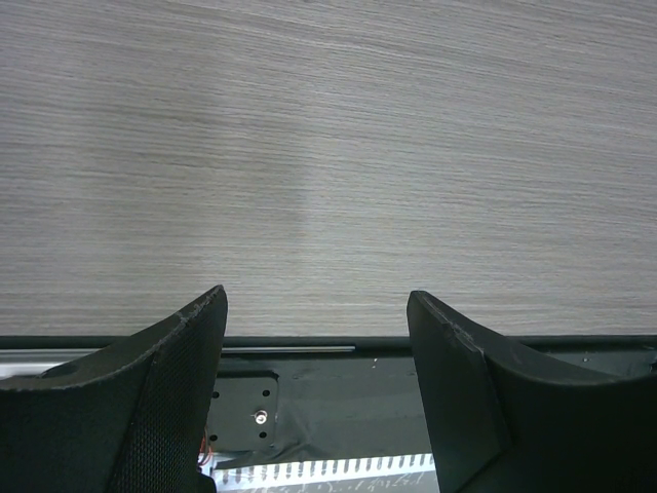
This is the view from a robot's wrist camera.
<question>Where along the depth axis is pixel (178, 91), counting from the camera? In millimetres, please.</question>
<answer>266</answer>
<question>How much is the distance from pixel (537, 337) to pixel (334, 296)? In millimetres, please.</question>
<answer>213</answer>
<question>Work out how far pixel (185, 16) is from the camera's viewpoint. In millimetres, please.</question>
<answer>256</answer>
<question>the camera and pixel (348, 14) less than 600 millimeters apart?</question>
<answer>Yes.</answer>
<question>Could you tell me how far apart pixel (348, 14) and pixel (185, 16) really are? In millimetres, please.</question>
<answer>109</answer>
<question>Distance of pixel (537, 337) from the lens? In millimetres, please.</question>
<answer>390</answer>
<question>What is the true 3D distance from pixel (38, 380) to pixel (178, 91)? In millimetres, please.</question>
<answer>240</answer>
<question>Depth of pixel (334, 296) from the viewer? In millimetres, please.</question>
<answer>329</answer>
